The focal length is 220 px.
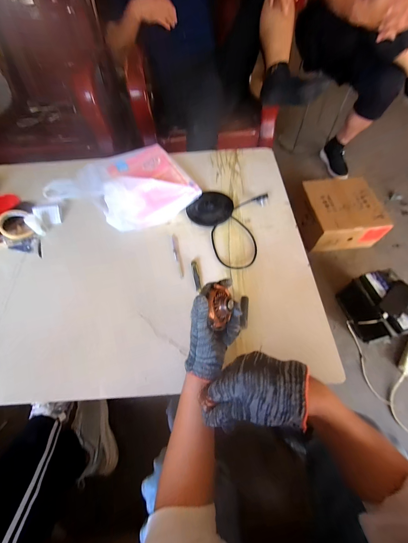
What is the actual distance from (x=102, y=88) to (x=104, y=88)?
11mm

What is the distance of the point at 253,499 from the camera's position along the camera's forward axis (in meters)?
0.652

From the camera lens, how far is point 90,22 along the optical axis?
3.686 ft

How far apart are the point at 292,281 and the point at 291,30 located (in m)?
1.004

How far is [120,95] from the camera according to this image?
1369mm

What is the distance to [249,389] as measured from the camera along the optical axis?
264 mm

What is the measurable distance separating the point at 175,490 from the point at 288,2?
1405mm

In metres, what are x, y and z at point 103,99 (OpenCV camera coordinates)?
(-0.581, -0.992, 1.286)

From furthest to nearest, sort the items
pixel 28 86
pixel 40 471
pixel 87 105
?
1. pixel 28 86
2. pixel 87 105
3. pixel 40 471

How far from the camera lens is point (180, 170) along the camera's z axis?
2.369 ft

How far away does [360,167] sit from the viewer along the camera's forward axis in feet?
4.286

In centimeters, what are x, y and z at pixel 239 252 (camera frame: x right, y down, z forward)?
(9.7, -5.3, 61.5)

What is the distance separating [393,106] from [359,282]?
899 mm

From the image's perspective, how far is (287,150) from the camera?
1.526 meters

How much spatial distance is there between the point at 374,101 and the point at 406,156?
436mm

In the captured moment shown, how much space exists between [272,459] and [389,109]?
1.572 metres

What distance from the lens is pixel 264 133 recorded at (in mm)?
1147

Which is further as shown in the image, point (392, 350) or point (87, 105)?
point (87, 105)

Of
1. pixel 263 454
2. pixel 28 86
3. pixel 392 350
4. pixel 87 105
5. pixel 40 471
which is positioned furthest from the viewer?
pixel 28 86

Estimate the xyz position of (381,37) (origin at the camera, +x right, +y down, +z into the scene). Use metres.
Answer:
(0.653, -0.861, 0.821)

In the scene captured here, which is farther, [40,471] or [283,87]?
[283,87]

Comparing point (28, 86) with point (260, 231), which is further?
point (28, 86)

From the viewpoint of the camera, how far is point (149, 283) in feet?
1.919
